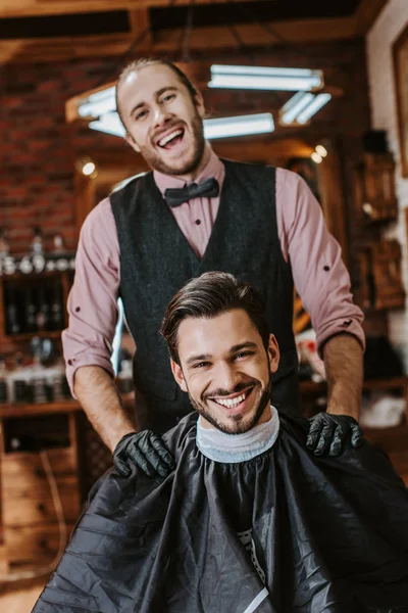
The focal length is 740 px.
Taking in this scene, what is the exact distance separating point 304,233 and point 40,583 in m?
3.25

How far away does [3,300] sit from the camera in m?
5.09

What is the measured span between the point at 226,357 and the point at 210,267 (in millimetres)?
482

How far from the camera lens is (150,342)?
193 centimetres

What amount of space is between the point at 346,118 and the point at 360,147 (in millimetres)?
243

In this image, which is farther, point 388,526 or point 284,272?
point 284,272

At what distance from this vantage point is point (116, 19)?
517 centimetres

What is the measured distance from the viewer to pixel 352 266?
5277 mm

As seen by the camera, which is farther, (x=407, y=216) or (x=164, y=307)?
(x=407, y=216)

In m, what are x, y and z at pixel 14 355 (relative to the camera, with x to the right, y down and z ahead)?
(-1.34, 0.34, 5.20)

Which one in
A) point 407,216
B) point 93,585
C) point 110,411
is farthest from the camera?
point 407,216

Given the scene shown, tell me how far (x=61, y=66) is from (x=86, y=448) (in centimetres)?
274

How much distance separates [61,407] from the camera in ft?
15.1

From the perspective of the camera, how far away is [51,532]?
15.2ft

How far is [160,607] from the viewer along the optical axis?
1.34m

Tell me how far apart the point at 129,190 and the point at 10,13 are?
3100 millimetres

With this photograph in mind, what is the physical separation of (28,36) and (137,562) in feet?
14.9

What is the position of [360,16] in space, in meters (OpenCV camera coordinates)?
(1.08, -2.00, 5.09)

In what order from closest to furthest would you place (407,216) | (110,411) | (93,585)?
(93,585) → (110,411) → (407,216)

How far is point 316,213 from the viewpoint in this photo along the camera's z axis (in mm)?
1969

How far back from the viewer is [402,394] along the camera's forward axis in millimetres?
4883

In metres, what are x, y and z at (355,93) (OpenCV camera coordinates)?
(1.10, -1.54, 5.34)
